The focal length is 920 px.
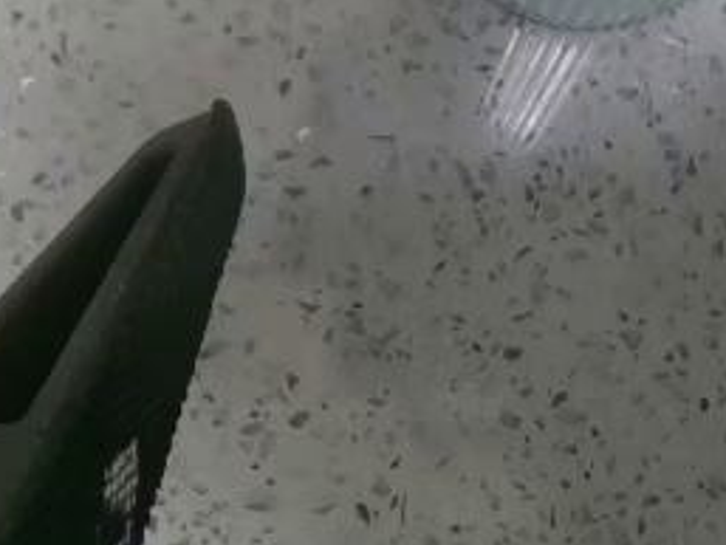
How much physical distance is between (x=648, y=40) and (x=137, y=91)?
0.334 feet

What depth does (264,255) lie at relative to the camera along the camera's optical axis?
17.9cm

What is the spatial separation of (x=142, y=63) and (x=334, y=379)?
0.071 meters

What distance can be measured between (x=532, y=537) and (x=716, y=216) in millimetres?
72

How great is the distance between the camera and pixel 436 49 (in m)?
0.180

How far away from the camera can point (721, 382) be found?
0.576ft

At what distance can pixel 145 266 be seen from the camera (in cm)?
9.6

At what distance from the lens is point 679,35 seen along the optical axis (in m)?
0.179

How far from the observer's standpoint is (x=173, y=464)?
0.177 metres

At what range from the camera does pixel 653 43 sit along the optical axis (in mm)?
179

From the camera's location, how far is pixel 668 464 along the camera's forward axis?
175 millimetres

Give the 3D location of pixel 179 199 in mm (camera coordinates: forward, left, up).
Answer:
(105, 20, 8)

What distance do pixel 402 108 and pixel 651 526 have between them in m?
0.094

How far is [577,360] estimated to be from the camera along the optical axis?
0.579 feet

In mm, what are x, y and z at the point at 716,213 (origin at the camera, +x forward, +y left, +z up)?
(177, -71, 12)

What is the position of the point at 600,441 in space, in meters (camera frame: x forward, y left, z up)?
(0.175, -0.046, -0.033)

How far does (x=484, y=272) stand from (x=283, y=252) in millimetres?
38
